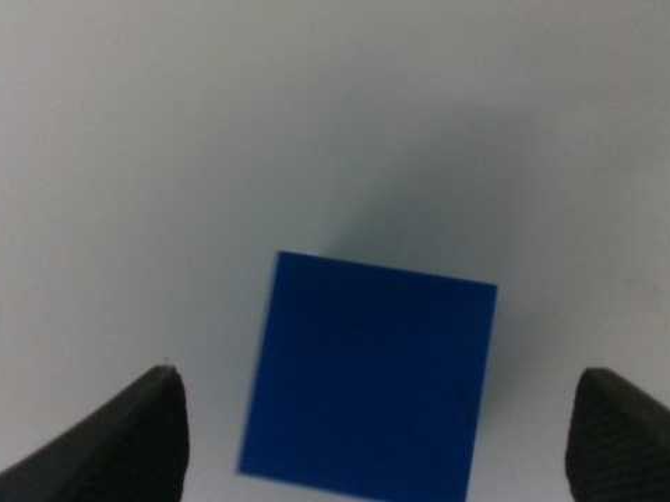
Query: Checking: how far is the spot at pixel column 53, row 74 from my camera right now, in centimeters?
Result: 20.6 cm
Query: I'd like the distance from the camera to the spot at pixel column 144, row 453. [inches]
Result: 3.9 in
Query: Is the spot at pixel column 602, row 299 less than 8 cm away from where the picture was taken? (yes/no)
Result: no
